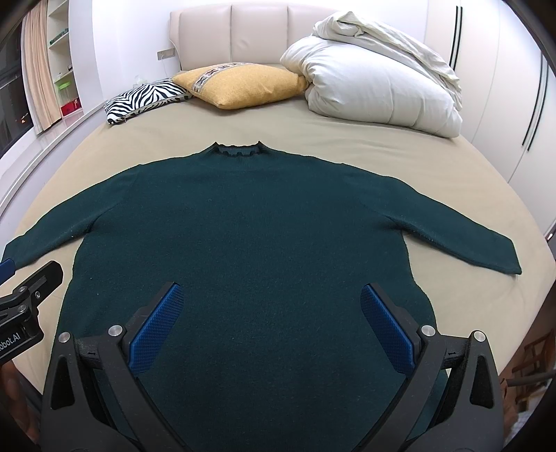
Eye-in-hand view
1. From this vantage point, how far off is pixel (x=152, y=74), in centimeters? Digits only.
144.8
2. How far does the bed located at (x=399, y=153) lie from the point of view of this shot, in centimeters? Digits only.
46.1
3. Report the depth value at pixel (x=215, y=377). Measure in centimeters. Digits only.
15.6
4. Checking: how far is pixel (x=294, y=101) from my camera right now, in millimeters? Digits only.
698
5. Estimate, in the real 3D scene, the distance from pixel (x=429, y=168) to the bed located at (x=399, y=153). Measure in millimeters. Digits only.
92
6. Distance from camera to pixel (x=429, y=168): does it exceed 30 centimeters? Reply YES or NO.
YES.
